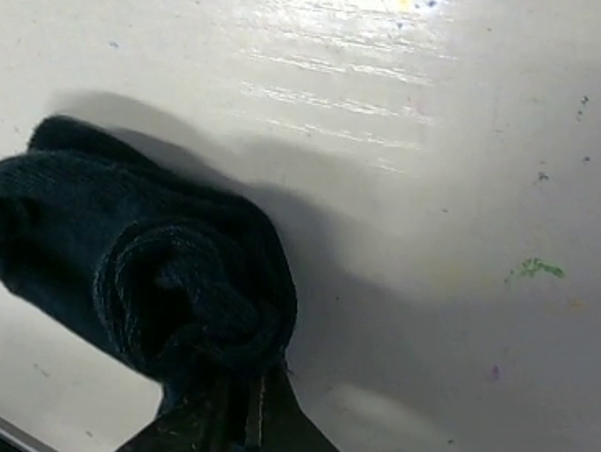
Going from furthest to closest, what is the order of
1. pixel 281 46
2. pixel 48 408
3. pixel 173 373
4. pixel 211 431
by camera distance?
pixel 48 408 → pixel 173 373 → pixel 281 46 → pixel 211 431

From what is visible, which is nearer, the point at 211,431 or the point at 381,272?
the point at 211,431

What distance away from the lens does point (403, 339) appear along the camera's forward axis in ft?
0.462

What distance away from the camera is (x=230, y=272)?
12.8 centimetres

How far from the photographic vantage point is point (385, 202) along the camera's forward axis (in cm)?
12.2

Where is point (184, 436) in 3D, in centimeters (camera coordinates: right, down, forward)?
(-1.7, 3.0, 9.0)

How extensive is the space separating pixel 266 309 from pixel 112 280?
0.109ft

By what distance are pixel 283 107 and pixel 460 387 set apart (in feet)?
0.232

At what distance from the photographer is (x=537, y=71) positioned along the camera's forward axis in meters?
0.094

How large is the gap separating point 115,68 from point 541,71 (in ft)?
0.282

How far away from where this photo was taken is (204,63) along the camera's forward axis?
12.5 cm

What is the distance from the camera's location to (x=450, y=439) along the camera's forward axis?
0.153m

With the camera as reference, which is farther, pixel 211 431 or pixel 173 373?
pixel 173 373

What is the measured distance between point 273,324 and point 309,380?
1.74 inches

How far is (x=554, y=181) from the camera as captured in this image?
4.03 inches

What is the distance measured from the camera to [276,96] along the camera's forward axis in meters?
0.121

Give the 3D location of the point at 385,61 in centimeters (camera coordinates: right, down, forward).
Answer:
(1.3, -2.6, 10.5)

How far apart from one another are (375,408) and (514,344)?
0.048 m

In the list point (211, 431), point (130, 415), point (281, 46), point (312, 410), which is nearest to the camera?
point (211, 431)

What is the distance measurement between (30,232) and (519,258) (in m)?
0.118

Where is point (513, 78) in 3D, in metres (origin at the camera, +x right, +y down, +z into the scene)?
(0.030, -0.021, 0.096)

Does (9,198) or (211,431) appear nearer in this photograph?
(211,431)

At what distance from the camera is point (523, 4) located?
0.090 m
